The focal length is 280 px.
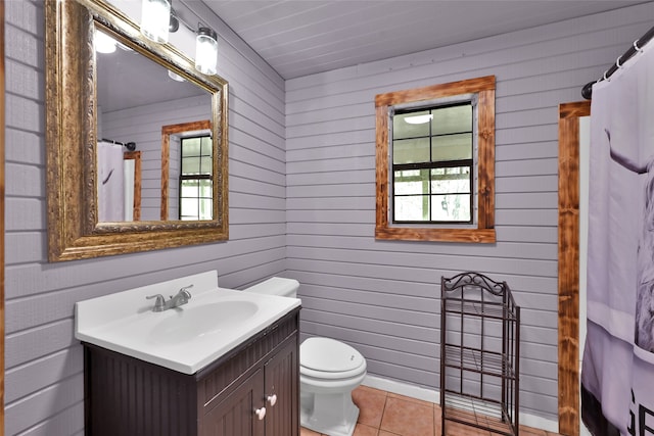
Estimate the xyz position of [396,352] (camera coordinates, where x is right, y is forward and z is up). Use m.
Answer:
(0.53, 2.12, -1.03)

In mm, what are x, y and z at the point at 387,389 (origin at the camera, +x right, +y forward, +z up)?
(467, 2137, -1320)

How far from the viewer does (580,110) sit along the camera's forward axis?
1.68 metres

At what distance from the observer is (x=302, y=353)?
74.6 inches

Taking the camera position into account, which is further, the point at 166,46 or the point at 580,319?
the point at 580,319

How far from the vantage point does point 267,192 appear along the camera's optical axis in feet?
7.18

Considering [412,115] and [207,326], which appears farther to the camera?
[412,115]

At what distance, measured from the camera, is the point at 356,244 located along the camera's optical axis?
2230 millimetres

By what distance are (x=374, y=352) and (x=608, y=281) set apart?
1504 millimetres

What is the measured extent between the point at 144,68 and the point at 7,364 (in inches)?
48.6

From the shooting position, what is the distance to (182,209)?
1488 mm

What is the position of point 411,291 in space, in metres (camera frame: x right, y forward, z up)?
(0.63, 2.07, -0.55)

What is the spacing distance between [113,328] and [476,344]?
209cm

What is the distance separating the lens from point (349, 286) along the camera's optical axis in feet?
7.39

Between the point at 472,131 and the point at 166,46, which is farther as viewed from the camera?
the point at 472,131

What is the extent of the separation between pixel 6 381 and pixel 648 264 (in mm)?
2220

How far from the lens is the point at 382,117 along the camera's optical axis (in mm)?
2113

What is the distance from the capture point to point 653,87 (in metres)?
1.05

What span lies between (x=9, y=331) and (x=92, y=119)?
760mm

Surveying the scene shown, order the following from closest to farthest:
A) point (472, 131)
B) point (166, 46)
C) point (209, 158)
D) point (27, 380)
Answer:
1. point (27, 380)
2. point (166, 46)
3. point (209, 158)
4. point (472, 131)

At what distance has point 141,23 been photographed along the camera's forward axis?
3.76ft

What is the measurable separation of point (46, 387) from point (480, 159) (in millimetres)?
2414

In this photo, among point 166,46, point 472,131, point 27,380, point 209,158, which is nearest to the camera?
point 27,380
